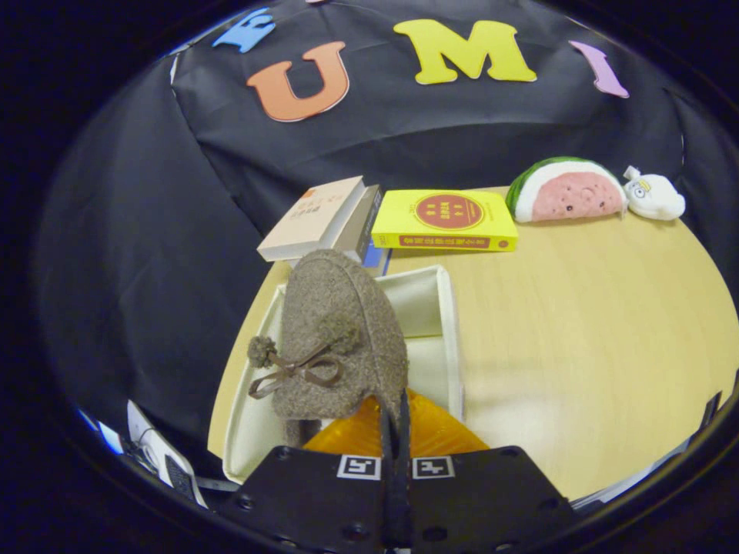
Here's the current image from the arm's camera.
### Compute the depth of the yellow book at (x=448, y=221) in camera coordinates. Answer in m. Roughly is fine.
0.42 m

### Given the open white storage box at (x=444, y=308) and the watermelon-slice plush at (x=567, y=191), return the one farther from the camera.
the watermelon-slice plush

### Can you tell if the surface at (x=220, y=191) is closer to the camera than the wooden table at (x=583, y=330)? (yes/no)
no

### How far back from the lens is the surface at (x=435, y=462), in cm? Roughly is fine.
6 cm

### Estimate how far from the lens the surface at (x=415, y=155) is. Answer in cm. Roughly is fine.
64 cm

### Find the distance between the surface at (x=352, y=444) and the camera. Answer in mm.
79 mm

